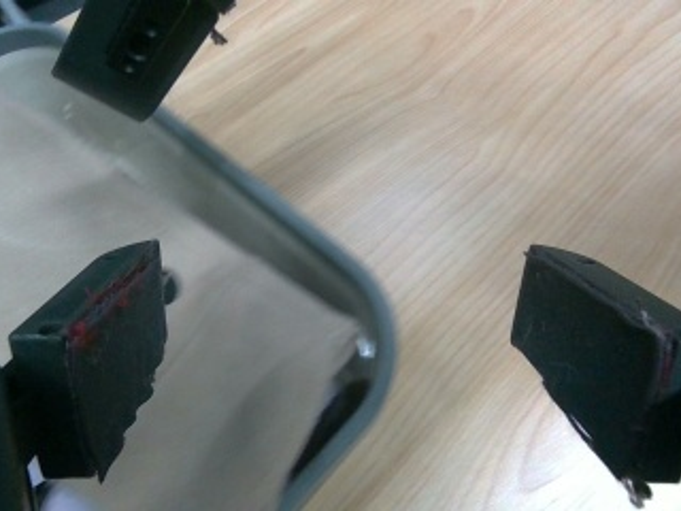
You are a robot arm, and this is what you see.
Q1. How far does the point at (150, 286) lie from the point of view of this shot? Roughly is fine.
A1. 8 centimetres

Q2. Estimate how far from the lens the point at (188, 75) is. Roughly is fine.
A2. 34 centimetres

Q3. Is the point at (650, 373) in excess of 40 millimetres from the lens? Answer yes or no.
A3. Yes

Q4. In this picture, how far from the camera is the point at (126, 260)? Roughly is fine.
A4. 8 centimetres

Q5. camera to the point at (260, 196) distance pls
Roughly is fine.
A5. 17 centimetres

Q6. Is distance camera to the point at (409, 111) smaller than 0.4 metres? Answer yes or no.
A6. Yes

